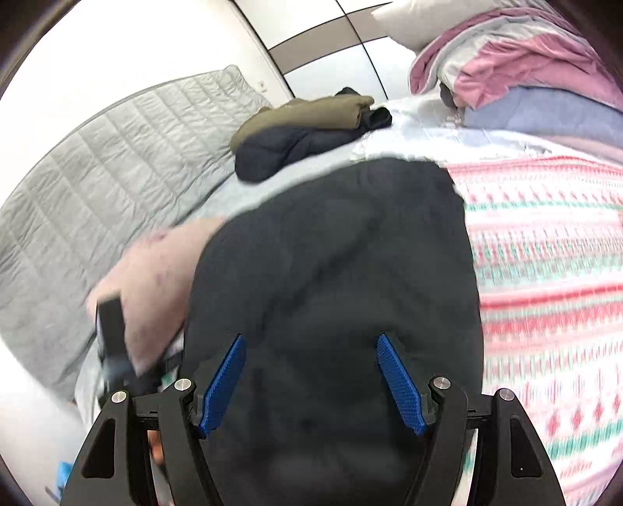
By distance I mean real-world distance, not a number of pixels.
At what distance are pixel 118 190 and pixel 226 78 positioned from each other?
1.011 m

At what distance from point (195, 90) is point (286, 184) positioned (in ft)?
2.963

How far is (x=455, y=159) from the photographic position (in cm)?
39.1

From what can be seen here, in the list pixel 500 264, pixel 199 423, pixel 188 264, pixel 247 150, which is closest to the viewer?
pixel 199 423

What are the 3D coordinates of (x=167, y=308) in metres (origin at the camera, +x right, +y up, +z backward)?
(-0.251, -0.062, -0.356)

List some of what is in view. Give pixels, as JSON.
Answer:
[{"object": "grey quilt", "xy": [97, 175]}]

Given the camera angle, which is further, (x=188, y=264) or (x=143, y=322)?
(x=188, y=264)

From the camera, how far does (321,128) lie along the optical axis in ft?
2.300

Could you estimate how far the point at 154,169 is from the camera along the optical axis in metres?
0.714

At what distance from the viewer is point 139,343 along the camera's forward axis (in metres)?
0.310

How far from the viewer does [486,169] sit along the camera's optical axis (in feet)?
1.068

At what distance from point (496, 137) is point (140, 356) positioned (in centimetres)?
83.1

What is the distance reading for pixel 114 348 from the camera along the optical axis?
0.535ft

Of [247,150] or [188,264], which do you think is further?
[247,150]

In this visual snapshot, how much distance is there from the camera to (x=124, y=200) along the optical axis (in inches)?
24.31

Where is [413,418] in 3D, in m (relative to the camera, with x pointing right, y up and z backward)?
(0.034, -0.049, -0.064)

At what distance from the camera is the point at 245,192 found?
77.6 centimetres

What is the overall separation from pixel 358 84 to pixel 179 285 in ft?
6.604
